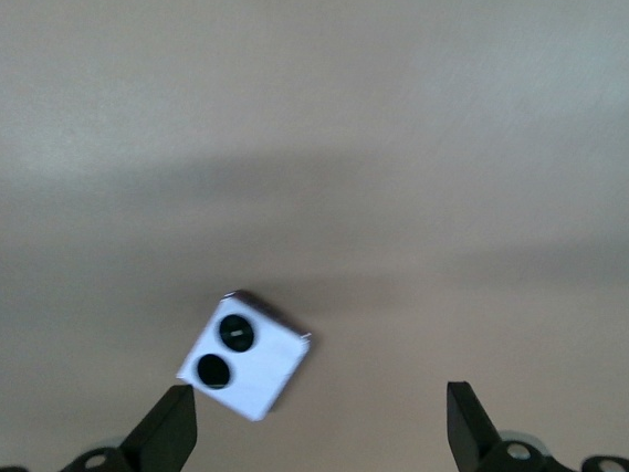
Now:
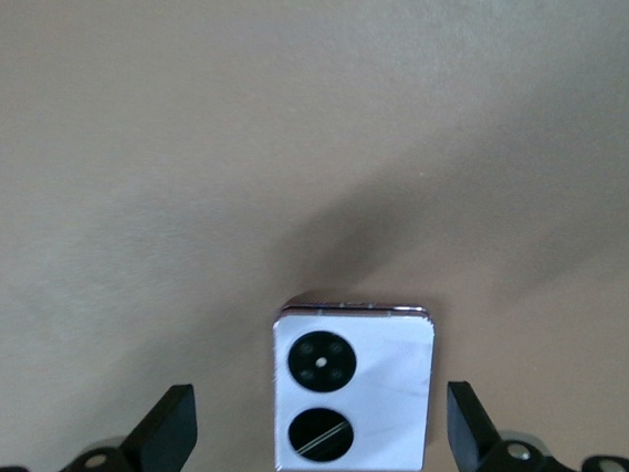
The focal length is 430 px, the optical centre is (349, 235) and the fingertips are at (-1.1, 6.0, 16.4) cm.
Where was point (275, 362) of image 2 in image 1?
[212, 319]
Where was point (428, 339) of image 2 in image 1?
[296, 354]
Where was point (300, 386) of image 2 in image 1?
[217, 339]
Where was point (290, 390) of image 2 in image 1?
[210, 338]
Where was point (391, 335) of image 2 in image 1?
[280, 341]
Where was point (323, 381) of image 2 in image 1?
[231, 344]
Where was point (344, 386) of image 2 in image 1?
[241, 352]
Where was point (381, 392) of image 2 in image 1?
[259, 367]
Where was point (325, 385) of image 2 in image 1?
[231, 346]
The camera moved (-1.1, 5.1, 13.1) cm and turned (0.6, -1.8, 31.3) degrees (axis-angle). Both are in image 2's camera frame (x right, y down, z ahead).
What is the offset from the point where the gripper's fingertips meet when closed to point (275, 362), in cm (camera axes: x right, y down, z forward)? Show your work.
In image 1: (212, 319)
Lens distortion: small
Without the rotation = (212, 319) rotated by (-0.6, 1.8, -31.3) degrees = (290, 378)
Disparity in y = 378 - 362 = 16 px
Pixels from centre = 378 - 235 = 143 px
Depth = (focal length * move down - pixels from centre * move ahead) / disparity = (430 * 5.1 - 143 * 13.1) / 16 = (2193 - 1873.3) / 16 = 319.7 / 16 = 20.0 cm
Right of the camera = (x - centre x) * depth / focal length = (275 - 349) * 20.0 / 430 = -3.4 cm
Down from the camera = (y - centre y) * depth / focal length = (362 - 235) * 20.0 / 430 = 5.9 cm
Offset = (right, down, depth) - fingertips = (-3.4, 5.9, 20.0) - (-1.1, 6.0, 16.4) = (-2.3, -0.1, 3.6) cm
Would closing now pinch that exact spot? no
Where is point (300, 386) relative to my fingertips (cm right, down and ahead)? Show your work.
In image 1: (217, 339)
Lens distortion: small
Without the rotation = (217, 339) rotated by (-0.6, 1.8, -31.3) degrees = (304, 393)
Disparity in y = 393 - 386 = 7 px, too small to triangulate
Estimated depth: about 19.5 cm
Right of the camera = (x - centre x) * depth / focal length = (300 - 349) * 19.5 / 430 = -2.2 cm
Down from the camera = (y - centre y) * depth / focal length = (386 - 235) * 19.5 / 430 = 6.8 cm
Offset = (right, down, depth) - fingertips = (-2.2, 6.8, 19.5) - (-1.1, 6.0, 16.4) = (-1.1, 0.8, 3.1) cm
Would closing now pinch that exact spot? no
